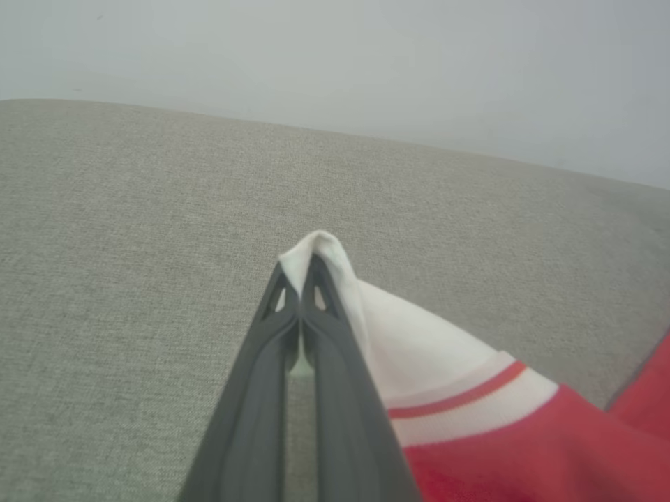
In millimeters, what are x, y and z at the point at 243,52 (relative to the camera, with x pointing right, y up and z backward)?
(-137, 298, -493)

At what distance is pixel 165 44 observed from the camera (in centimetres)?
48.1

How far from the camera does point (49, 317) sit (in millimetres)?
168

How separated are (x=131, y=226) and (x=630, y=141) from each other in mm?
797

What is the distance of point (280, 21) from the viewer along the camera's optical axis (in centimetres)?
46.6

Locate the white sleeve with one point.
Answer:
(431, 356)

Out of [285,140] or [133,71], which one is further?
[133,71]

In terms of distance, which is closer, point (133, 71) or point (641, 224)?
point (641, 224)

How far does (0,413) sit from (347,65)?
1.776ft

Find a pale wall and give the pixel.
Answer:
(361, 63)

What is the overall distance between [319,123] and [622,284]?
461mm

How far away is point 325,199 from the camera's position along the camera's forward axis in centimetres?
28.0

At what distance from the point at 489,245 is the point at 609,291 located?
3.66 inches

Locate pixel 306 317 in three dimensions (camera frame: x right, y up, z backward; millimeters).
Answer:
(-7, -15, -79)

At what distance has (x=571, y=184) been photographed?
396 mm

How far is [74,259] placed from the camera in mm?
195

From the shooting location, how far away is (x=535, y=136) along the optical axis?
604 millimetres

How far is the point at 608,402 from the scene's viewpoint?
0.645ft

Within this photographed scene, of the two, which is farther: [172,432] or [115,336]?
[115,336]
